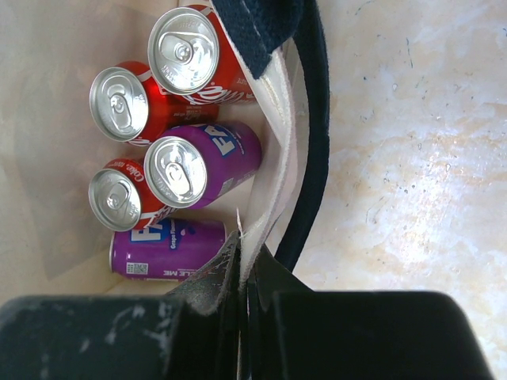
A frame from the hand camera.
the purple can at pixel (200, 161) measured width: 6 centimetres
